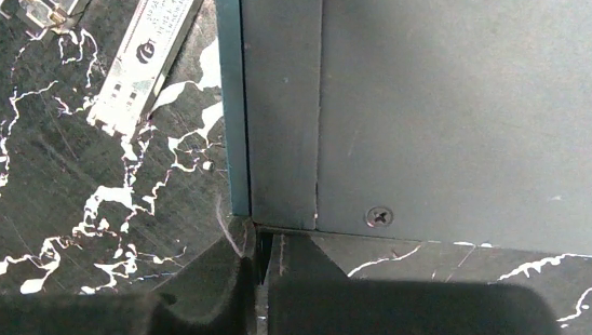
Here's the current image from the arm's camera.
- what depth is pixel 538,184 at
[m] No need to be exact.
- 0.10 meters.
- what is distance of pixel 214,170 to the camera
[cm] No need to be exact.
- About 16 centimeters.
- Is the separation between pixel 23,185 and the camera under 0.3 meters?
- Yes.
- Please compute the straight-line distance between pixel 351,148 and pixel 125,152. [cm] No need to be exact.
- 10 centimeters
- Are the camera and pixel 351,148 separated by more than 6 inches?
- No.
